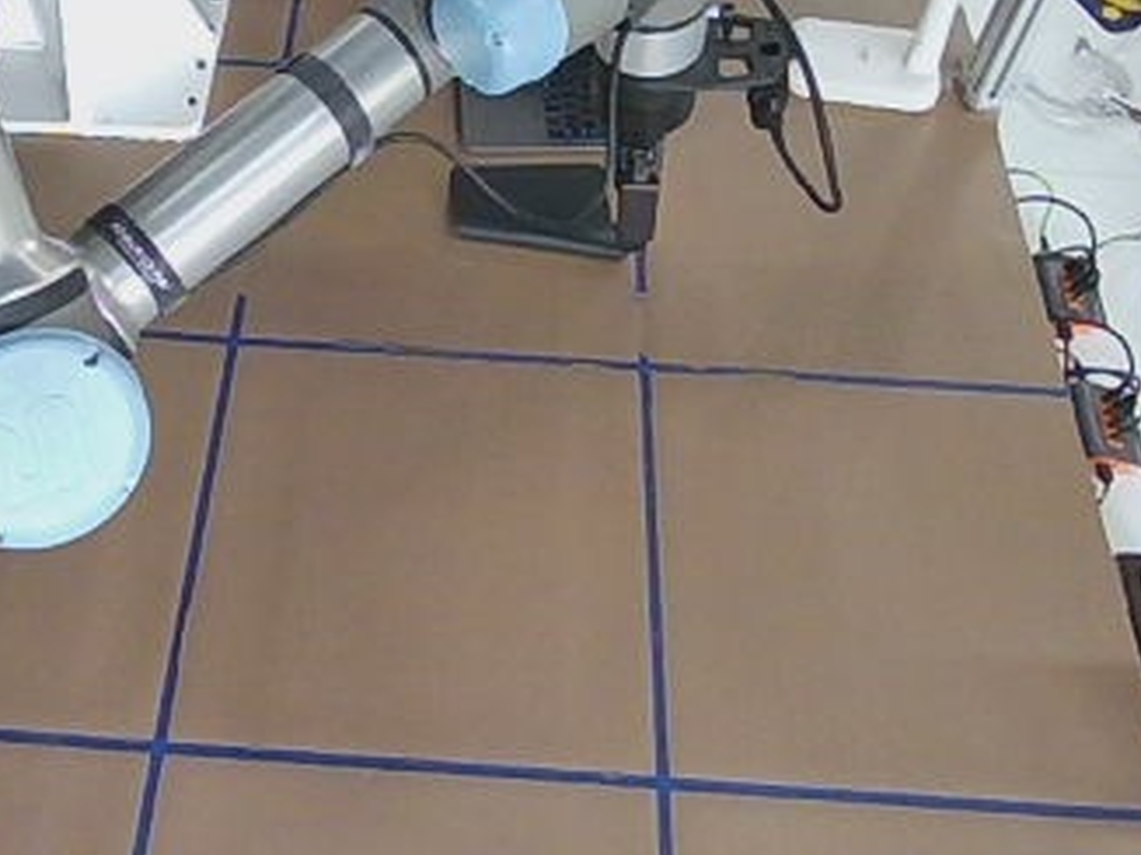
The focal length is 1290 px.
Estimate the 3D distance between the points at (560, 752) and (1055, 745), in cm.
39.6
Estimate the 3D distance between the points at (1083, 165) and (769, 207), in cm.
47.6
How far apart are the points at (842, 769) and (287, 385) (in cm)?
58.6
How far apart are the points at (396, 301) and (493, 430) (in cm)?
17.8
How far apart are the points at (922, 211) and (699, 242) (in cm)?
24.3
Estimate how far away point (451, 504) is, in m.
1.149
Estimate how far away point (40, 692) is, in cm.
104.9
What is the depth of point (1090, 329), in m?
1.377
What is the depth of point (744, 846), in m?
0.979
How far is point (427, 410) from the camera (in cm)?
120.8
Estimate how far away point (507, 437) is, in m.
1.190
